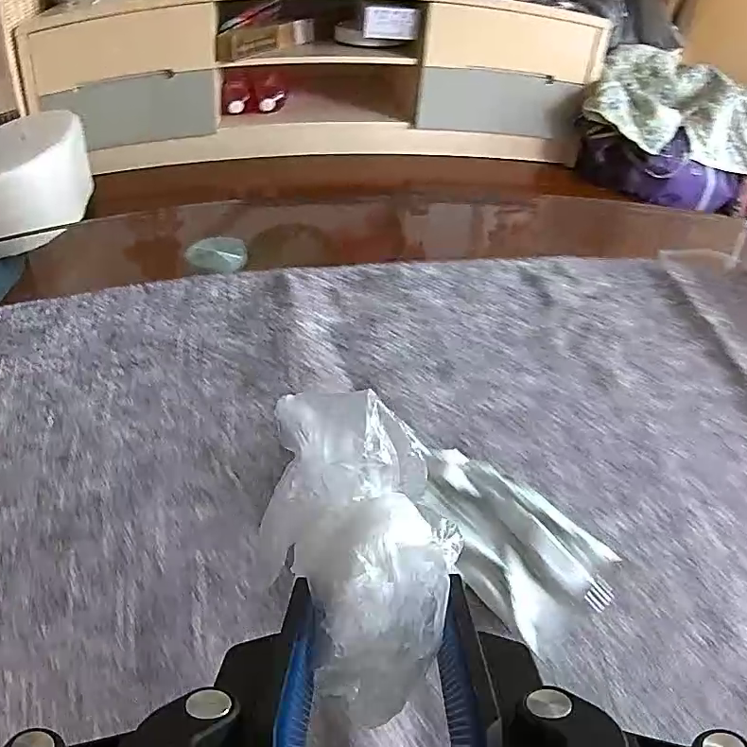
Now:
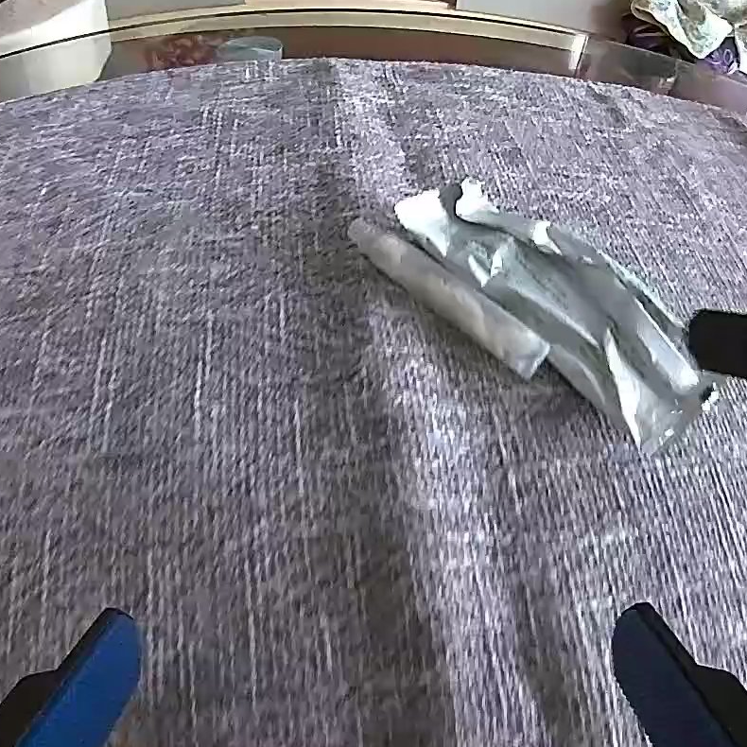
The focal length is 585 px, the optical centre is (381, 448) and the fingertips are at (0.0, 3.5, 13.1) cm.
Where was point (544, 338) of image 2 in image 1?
[456, 564]
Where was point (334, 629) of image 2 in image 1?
out of view
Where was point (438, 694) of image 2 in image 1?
out of view
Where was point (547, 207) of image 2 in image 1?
[472, 424]
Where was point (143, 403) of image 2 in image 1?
[156, 628]
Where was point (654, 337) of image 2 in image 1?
[551, 548]
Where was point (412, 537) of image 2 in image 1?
[358, 731]
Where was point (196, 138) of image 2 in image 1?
[174, 372]
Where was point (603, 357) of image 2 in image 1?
[505, 573]
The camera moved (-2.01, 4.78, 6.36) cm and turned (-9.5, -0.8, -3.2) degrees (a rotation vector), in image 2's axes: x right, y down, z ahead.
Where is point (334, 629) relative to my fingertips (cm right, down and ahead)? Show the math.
Same point in image 1: out of view, so can't triangulate
Depth ≈ 14.7 cm
Right of the camera ≈ -1.2 cm
Down from the camera ≈ 4.7 cm
From the fingertips = (right, down, depth) - fingertips = (-1.2, 4.7, 14.7) - (0.0, 3.5, 13.1) = (-1.2, 1.2, 1.6) cm
Would closing now pinch that exact spot? maybe
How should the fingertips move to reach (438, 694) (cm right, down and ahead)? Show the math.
Same point in image 1: out of view, so can't triangulate
Depth ≈ 14.0 cm
Right of the camera ≈ 1.4 cm
Down from the camera ≈ 6.3 cm
From the fingertips = (right, down, depth) - fingertips = (1.4, 6.3, 14.0) - (0.0, 3.5, 13.1) = (1.4, 2.8, 0.9) cm
Would closing now pinch that exact spot? no
